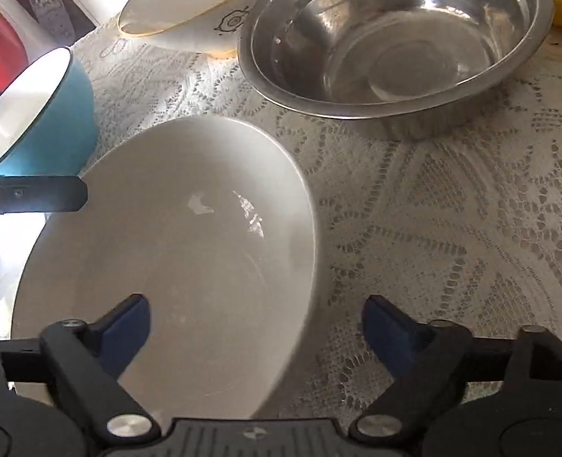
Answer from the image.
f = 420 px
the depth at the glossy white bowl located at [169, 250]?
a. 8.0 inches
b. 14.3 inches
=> a
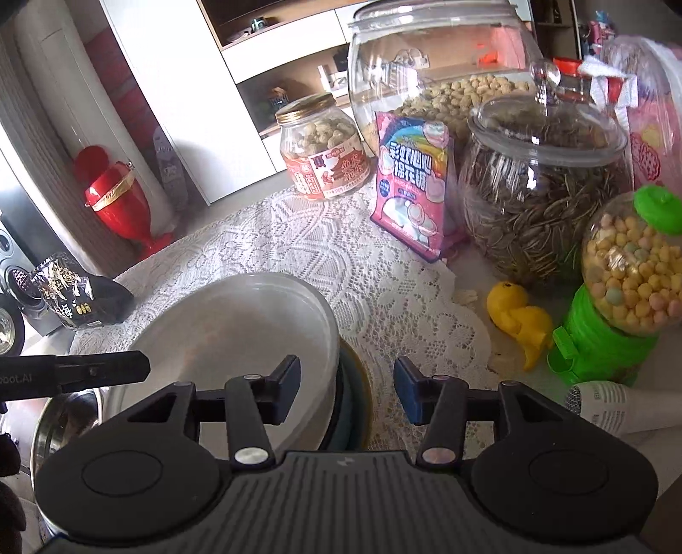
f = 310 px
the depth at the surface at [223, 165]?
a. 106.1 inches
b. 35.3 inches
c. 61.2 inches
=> c
